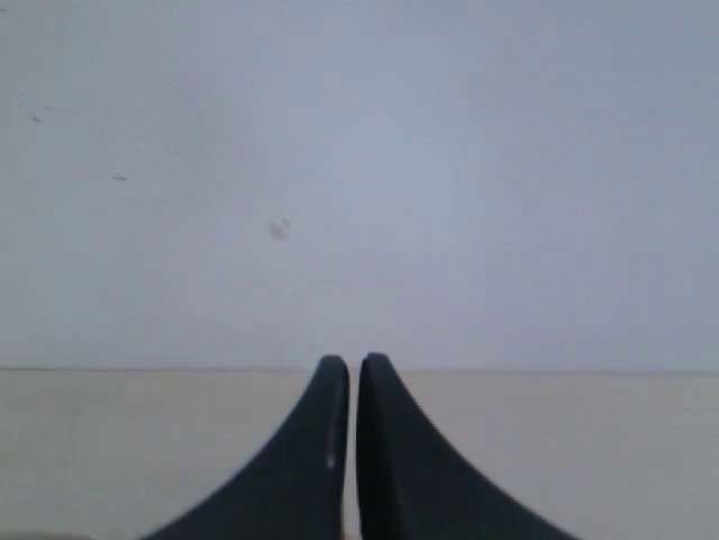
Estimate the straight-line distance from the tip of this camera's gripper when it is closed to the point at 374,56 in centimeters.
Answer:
49.1

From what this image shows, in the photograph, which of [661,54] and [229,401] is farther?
[229,401]

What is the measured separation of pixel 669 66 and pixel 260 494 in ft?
1.842

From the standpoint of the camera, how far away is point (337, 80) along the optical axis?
1.891 ft

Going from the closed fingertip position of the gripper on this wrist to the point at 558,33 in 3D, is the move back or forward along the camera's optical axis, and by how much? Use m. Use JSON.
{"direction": "forward", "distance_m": 0.392}

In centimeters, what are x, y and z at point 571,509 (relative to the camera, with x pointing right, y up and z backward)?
(19.6, -24.0, -51.3)

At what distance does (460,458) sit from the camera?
0.252 ft

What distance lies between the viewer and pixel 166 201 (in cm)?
68.9

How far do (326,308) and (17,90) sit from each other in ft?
1.474

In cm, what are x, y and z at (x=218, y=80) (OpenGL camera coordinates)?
(-15.1, 18.1, -60.3)

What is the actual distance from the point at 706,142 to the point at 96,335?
79.9 cm

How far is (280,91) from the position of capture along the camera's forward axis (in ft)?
1.952

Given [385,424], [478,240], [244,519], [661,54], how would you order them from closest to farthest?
[244,519]
[385,424]
[661,54]
[478,240]

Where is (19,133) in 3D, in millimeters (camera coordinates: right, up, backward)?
(-415, 140, -686)

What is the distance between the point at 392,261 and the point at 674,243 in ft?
0.985

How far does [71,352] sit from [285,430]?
87.3 cm

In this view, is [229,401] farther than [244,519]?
Yes

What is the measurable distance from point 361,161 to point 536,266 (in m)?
0.231

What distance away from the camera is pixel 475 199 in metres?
0.605

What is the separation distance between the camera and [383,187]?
0.621m

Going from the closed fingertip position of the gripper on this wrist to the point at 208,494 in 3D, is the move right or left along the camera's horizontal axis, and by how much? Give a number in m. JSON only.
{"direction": "left", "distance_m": 0.156}

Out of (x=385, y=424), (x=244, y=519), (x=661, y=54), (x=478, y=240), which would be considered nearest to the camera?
(x=244, y=519)

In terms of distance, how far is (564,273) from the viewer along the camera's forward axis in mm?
626

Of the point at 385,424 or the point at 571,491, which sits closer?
the point at 385,424

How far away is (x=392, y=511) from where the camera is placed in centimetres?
6.5

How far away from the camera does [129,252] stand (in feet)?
2.418

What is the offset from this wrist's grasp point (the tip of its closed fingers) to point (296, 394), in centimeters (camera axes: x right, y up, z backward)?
(-8.1, -16.2, -61.3)
